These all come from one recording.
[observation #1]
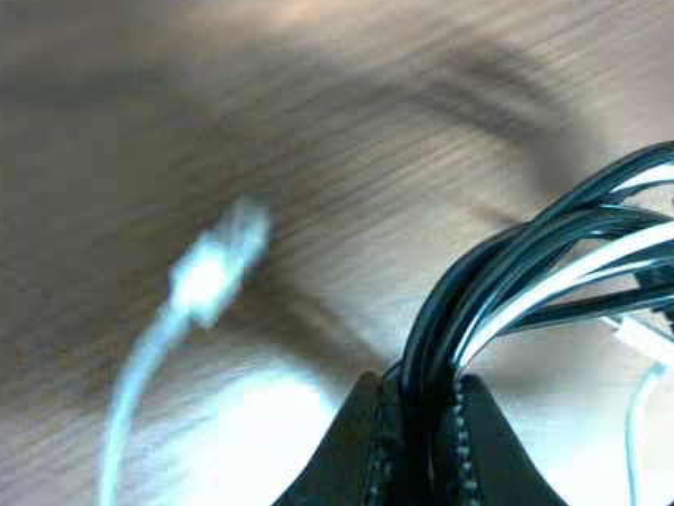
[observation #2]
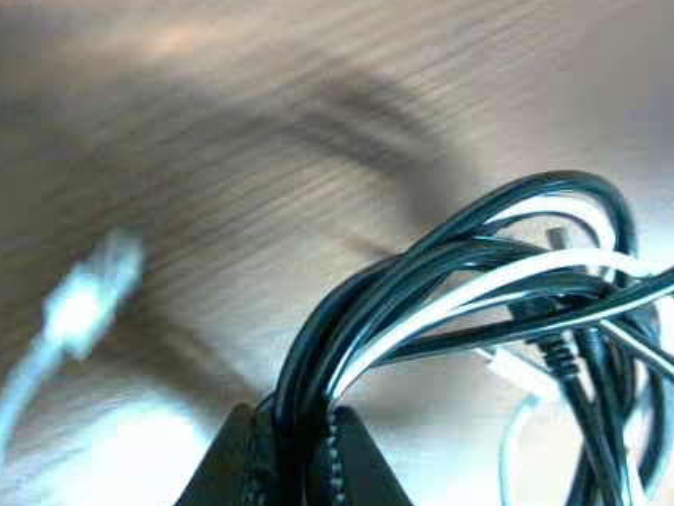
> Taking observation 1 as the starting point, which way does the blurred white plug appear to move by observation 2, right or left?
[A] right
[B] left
B
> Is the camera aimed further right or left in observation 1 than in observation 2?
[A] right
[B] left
B
